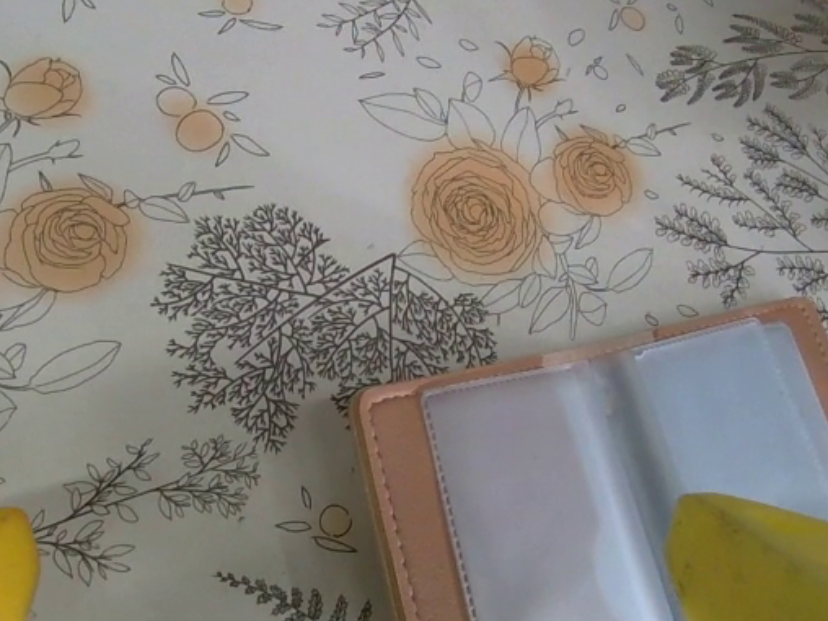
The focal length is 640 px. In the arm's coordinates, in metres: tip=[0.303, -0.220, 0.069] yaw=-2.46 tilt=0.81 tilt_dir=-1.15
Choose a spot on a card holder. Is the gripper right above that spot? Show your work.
Card holder: at (548, 466)
Going straight down, the gripper lands at: (289, 527)
Offset right in the image ≈ 0.060 m
Offset up in the image ≈ 0.012 m
Image right, in the arm's axes = (cos(yaw), sin(yaw)) = (cos(-2.46), sin(-2.46)) = (-0.777, -0.630)
Image up, in the arm's axes = (-sin(yaw), cos(yaw)) = (0.630, -0.777)
Move = offset right × image right + offset up × image up = 0.060 × (-0.777, -0.630) + 0.012 × (0.630, -0.777) = (-0.039, -0.047) m
New position = tip + move = (0.303, -0.220) + (-0.039, -0.047) = (0.264, -0.267) m
Distance to move = √((-0.039)² + (-0.047)²) = 0.061 m
Lined up (within 0.02 m)? 0.061 ≥ 0.02, so no
